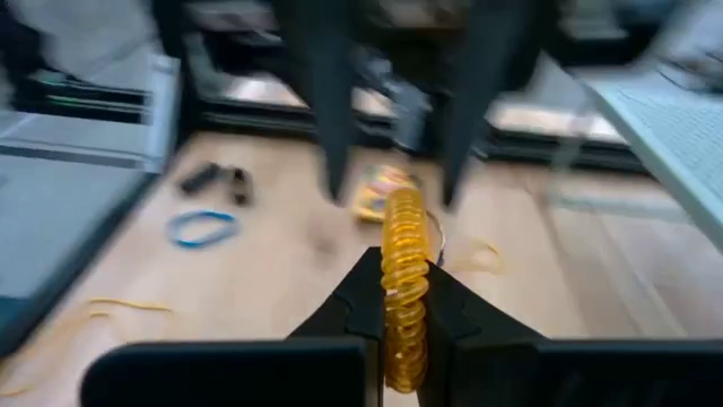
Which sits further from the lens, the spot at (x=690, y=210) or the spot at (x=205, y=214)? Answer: The spot at (x=205, y=214) sits farther back.
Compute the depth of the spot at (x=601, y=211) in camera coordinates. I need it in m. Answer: I'd say 0.466 m.
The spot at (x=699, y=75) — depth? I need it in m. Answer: Looks like 2.944 m.
